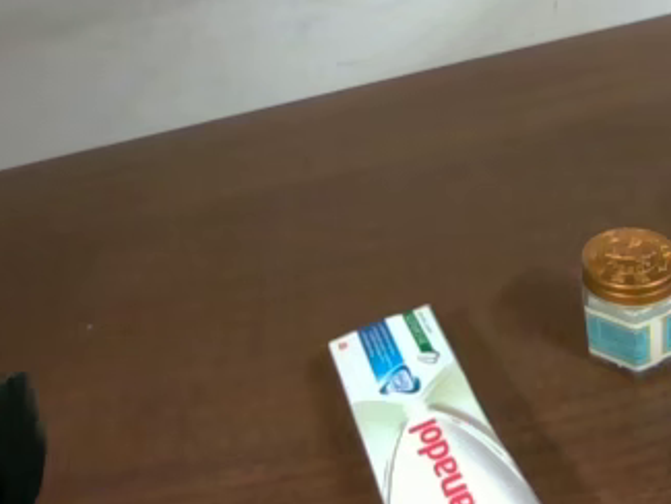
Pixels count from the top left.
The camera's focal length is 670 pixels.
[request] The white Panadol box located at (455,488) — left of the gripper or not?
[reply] No.
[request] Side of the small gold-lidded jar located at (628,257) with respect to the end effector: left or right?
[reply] It's right for the small gold-lidded jar located at (628,257).
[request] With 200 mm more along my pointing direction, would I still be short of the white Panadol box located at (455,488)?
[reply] No.
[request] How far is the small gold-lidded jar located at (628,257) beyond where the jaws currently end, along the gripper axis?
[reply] About 16.3 cm, forward only.
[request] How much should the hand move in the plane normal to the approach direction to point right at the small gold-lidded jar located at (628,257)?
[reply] To center the small gold-lidded jar located at (628,257) on the tool axis, the gripper moves 10.7 cm right and 8.3 cm down.
